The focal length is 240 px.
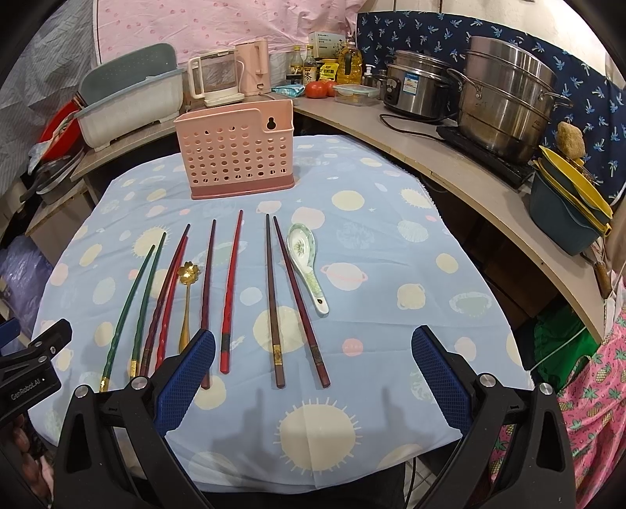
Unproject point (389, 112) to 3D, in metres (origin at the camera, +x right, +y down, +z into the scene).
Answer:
(0.278, -0.559, 0.746)

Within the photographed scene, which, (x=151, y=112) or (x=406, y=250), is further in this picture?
(x=151, y=112)

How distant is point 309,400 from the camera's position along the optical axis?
0.19 meters

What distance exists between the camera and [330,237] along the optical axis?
0.32m

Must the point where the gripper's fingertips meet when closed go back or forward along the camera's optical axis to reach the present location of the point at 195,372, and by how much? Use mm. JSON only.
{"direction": "back", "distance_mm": 44}

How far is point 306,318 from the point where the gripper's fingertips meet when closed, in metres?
0.11

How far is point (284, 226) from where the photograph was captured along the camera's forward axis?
13.18 inches

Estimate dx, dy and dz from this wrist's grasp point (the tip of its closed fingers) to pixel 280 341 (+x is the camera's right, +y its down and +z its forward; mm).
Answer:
(-34, 38, 94)

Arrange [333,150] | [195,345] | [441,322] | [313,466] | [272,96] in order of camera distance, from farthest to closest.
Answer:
[272,96] > [333,150] > [441,322] > [313,466] > [195,345]

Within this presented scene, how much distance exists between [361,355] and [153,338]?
218 mm

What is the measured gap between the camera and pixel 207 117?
283mm

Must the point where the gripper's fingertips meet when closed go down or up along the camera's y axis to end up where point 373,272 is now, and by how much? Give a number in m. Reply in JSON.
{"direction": "up", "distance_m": 0.026}

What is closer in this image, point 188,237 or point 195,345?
point 195,345

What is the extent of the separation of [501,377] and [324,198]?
361 millimetres

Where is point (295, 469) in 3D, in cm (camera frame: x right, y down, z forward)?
(-1.5, 16.7, 14.3)

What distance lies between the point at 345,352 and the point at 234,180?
12.46 inches

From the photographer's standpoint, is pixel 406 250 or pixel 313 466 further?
pixel 406 250

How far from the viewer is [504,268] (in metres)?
0.46

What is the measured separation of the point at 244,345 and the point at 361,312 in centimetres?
12.4

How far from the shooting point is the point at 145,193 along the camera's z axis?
1.330ft

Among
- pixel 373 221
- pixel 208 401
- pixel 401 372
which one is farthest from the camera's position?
pixel 373 221

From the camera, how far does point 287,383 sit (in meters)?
0.20

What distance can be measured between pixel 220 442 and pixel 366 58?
5.186 feet

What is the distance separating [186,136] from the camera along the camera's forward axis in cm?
30.1

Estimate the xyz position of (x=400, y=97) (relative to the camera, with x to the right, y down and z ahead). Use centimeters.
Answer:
(30.4, -58.7, 67.0)

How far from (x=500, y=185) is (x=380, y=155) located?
312 millimetres

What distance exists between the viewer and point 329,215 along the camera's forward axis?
0.35 m
